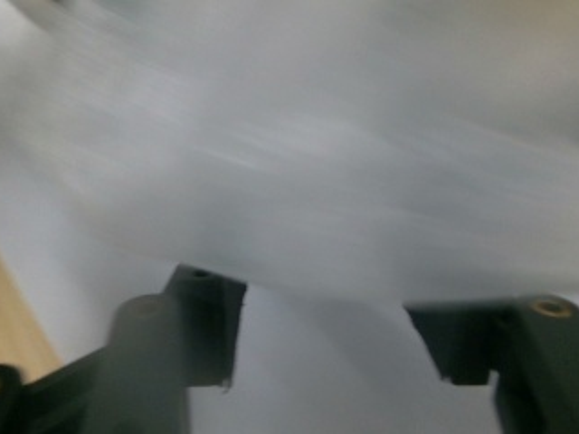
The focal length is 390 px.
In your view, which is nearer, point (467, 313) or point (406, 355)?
point (467, 313)

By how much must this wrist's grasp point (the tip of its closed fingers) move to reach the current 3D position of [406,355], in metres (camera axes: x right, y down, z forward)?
(0.028, 0.037, 0.010)

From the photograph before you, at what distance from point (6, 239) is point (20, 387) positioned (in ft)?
0.45

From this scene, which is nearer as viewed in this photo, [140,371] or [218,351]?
[140,371]

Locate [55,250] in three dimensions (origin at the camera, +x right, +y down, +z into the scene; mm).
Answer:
(-99, 14, 165)

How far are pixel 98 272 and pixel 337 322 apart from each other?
97 mm

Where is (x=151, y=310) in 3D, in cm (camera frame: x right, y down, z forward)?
(-2.7, 1.8, 7.5)

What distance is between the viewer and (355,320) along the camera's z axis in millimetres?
126

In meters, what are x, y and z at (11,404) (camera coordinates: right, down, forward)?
(-0.041, 0.028, 0.057)

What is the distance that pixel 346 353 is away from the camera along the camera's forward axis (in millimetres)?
130

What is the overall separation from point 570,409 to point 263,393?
92mm

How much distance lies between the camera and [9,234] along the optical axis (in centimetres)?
17.2

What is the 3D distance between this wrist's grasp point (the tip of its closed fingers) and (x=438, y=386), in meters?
0.06

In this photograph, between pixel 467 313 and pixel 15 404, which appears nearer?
pixel 15 404

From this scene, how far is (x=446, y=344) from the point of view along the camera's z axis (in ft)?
0.28

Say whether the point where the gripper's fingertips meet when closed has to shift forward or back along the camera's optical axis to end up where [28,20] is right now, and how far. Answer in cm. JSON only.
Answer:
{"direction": "forward", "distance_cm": 15.4}

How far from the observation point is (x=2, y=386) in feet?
0.20

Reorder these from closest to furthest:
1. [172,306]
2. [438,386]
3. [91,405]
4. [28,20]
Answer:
[91,405] < [172,306] < [438,386] < [28,20]

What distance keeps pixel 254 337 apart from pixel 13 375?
77mm

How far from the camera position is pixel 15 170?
192mm

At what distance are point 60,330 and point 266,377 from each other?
0.08 m

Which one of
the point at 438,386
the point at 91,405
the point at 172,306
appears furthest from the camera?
the point at 438,386

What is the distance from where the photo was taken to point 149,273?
6.09 inches

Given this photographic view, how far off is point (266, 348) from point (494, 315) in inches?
3.06

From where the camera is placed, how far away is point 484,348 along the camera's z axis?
8.2 cm

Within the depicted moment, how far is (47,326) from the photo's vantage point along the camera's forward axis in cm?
14.6

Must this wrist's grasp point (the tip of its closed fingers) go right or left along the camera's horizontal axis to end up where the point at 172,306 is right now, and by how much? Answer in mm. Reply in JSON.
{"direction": "left", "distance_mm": 31}
